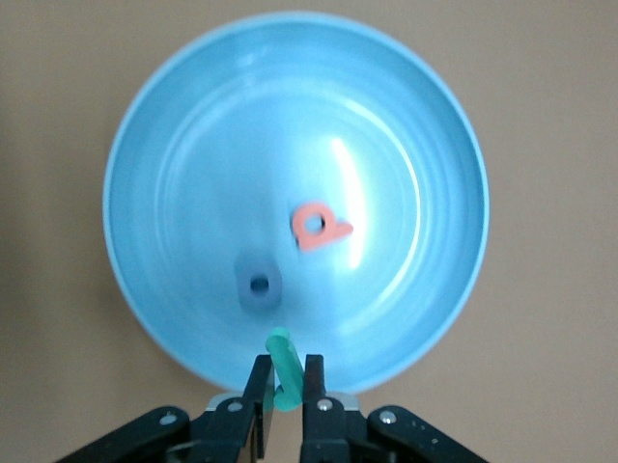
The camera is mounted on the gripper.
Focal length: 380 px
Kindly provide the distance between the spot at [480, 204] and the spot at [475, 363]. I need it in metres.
0.104 m
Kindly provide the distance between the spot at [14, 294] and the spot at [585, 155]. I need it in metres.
0.345 m
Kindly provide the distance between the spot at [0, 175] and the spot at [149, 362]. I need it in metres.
0.133 m
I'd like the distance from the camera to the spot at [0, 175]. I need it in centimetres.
20.5 cm
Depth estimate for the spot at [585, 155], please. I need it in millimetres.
224 mm
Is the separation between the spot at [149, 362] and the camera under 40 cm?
Yes
